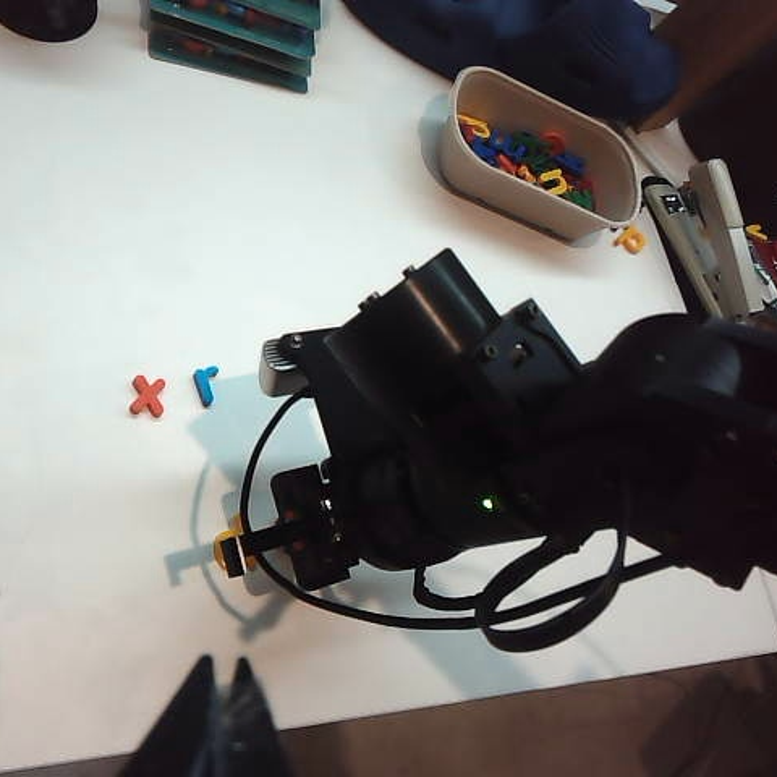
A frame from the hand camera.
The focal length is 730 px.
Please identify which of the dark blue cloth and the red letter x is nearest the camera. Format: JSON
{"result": "red letter x"}
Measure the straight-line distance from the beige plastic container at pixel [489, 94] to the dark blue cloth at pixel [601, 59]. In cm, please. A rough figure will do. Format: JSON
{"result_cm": 10}
